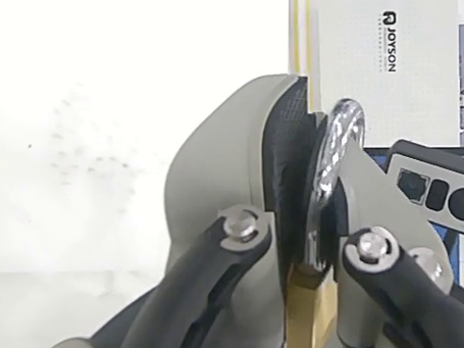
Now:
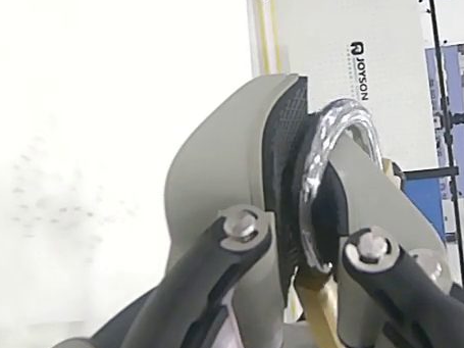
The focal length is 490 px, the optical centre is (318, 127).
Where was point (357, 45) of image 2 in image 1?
[389, 15]
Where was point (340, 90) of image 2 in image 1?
[366, 62]
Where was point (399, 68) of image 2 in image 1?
[429, 42]
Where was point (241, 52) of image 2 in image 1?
[278, 13]
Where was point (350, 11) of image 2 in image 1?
out of view
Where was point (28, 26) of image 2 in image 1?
out of view
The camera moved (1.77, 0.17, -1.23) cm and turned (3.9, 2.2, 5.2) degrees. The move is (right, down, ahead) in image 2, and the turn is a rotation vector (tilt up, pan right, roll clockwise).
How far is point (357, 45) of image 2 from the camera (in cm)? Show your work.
Same point in image 1: (389, 15)
Lens distortion: small
Without the rotation = (389, 15) rotated by (-3.9, -2.2, -5.2) degrees = (360, 45)
Shift in x = 360 - 357 = 3 px, too small to triangulate
Depth by eye ≈ 324.8 cm
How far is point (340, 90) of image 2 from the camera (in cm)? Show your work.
Same point in image 1: (366, 62)
Lens distortion: small
Without the rotation = (366, 62) rotated by (-3.9, -2.2, -5.2) degrees = (342, 93)
Shift in y = 93 - 90 = 3 px, too small to triangulate
Depth by eye ≈ 328.6 cm
